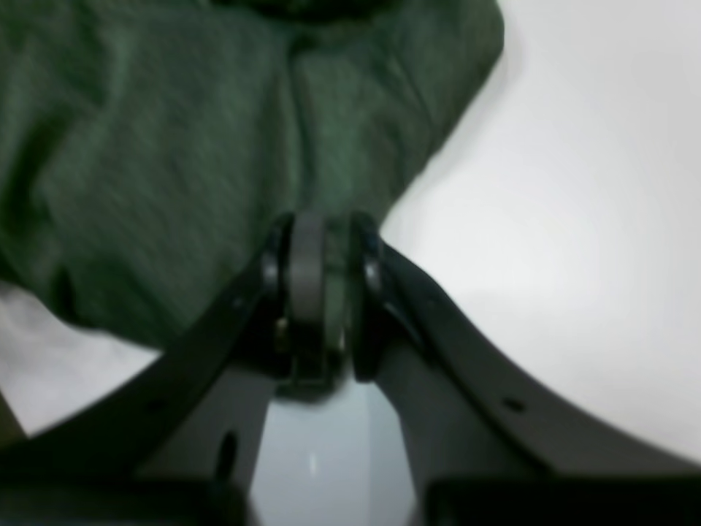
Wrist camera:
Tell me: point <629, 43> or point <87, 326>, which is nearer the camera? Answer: Point <629, 43>.
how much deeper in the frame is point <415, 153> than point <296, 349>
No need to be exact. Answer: 3 in.
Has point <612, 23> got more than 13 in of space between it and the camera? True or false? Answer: False.
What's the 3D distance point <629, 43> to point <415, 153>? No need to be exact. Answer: 4 in.
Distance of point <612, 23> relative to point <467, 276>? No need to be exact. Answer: 5 in.
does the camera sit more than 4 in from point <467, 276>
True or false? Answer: True.
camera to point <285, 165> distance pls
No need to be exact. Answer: 7 in.
